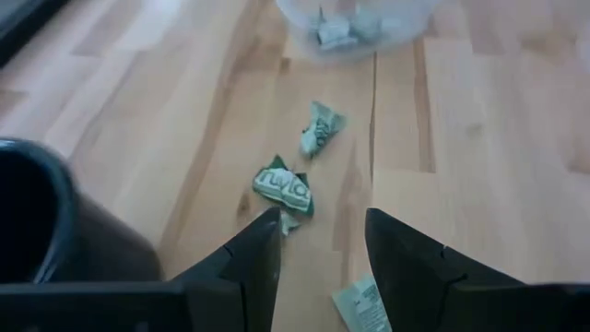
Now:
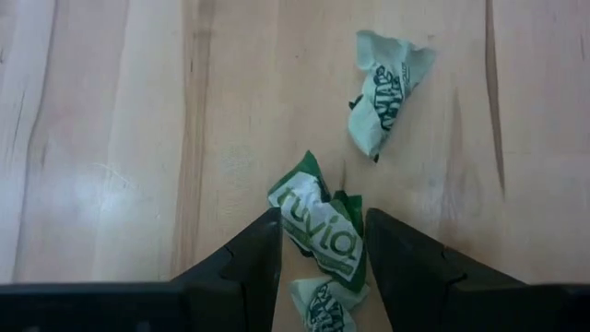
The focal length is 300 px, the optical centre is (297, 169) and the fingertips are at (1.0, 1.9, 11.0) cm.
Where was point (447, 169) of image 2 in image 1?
[344, 175]
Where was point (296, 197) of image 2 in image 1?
[272, 173]
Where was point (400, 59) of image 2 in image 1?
[330, 117]
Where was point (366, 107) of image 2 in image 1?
[310, 133]
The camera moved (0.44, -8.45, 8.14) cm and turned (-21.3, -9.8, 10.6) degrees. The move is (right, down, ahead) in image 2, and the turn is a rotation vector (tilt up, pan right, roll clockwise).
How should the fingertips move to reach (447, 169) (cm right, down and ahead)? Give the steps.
Same point in image 1: (344, 175)
Lens distortion: small
Without the rotation = (344, 175) rotated by (21.3, 9.8, -10.6) degrees = (394, 41)
Disparity in y = 41 − 169 = -128 px
Pixels from centre = 41 − 169 = -128 px
Depth = (focal length × move down − pixels from centre × move ahead) ÷ disparity = (300 × (-8.45) − (-128) × 8.14) ÷ (-128) = (-2535 − (-1041.92)) ÷ (-128) = -1493.08 ÷ (-128) = 11.7 cm
Right of the camera = (x − centre x) × depth ÷ focal length = (447 − 297) × 11.7 ÷ 300 = 5.8 cm
Down from the camera = (y − centre y) × depth ÷ focal length = (169 − 169) × 11.7 ÷ 300 = 0.0 cm
From the fingertips = (right, down, depth) − fingertips = (5.8, 0.0, 11.7) − (1.0, 1.9, 11.0) = (4.8, -1.9, 0.7) cm
Is that point where the fingertips would close? maybe
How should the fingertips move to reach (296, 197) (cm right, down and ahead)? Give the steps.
Same point in image 1: (272, 173)
Lens distortion: small
Without the rotation = (272, 173) rotated by (21.3, 9.8, -10.6) degrees = (314, 57)
Disparity in y = 57 − 197 = -140 px
Pixels from centre = 57 − 169 = -112 px
Depth = (focal length × move down − pixels from centre × move ahead) ÷ disparity = (300 × (-8.45) − (-112) × 8.14) ÷ (-140) = (-2535 − (-911.68)) ÷ (-140) = -1623.32 ÷ (-140) = 11.6 cm
Right of the camera = (x − centre x) × depth ÷ focal length = (296 − 297) × 11.6 ÷ 300 = 0.0 cm
Down from the camera = (y − centre y) × depth ÷ focal length = (197 − 169) × 11.6 ÷ 300 = 1.1 cm
From the fingertips = (right, down, depth) − fingertips = (0.0, 1.1, 11.6) − (1.0, 1.9, 11.0) = (-1.0, -0.8, 0.6) cm
Is that point where the fingertips would close? maybe
